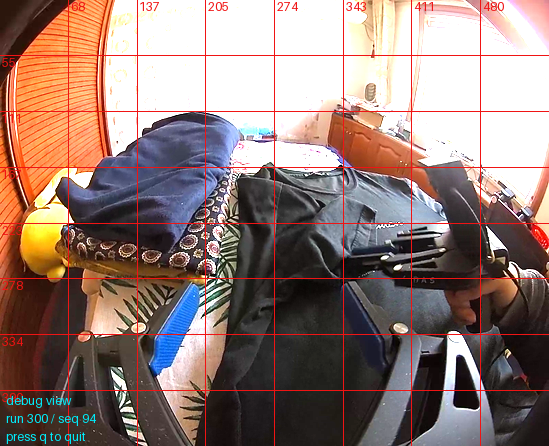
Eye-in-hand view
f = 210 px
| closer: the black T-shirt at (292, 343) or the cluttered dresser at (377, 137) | The black T-shirt |
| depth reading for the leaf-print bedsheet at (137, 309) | 161 millimetres |
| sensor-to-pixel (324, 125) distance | 2064 millimetres |
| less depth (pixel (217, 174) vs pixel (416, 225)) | Pixel (217, 174) |
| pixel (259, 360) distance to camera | 141 millimetres |
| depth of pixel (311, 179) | 409 millimetres |
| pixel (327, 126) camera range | 2086 millimetres |
